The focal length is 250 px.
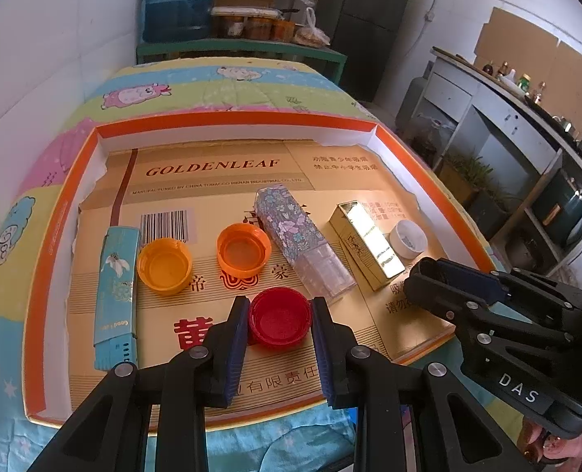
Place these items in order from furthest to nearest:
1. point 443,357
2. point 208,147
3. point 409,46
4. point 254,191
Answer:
point 409,46, point 208,147, point 254,191, point 443,357

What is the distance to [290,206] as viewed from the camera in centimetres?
15.2

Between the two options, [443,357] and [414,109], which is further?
[414,109]

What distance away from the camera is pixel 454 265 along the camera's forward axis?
147mm

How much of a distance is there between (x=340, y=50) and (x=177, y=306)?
2097mm

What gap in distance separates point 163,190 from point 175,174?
0.024m

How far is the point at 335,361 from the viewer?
0.249ft

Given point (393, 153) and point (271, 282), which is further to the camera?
point (393, 153)

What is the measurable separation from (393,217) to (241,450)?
0.649 ft

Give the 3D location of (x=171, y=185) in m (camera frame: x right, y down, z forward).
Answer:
(-0.089, -0.038, 0.171)

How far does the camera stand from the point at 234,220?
16.0 centimetres

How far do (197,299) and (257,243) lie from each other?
1.85 inches

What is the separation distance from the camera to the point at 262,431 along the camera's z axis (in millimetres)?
92

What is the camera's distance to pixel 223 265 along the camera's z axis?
0.132 meters

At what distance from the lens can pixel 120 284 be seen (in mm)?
106

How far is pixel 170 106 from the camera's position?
0.271 meters

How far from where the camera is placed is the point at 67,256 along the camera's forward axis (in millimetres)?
112

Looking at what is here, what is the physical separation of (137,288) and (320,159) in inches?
7.63

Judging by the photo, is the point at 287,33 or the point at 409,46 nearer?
the point at 287,33

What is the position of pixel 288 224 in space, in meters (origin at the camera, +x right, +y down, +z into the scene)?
(-0.001, -0.007, 0.144)

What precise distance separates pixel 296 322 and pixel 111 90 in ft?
1.537

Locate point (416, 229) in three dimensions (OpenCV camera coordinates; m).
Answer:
(0.100, -0.005, 0.184)

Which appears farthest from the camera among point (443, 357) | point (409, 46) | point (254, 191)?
point (409, 46)
